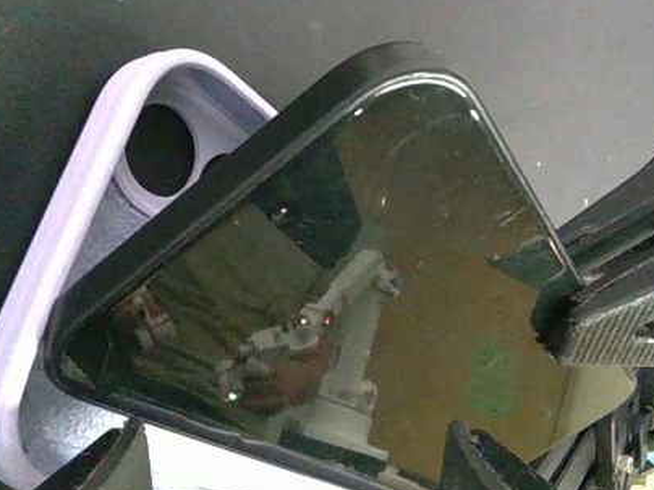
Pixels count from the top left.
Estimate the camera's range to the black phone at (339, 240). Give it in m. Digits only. 0.09
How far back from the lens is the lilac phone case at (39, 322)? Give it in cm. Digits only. 9
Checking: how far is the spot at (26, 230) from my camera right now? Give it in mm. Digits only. 94
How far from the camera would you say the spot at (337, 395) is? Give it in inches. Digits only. 4
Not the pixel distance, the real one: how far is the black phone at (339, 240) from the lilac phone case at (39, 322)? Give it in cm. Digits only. 4
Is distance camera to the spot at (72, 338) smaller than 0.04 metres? nope
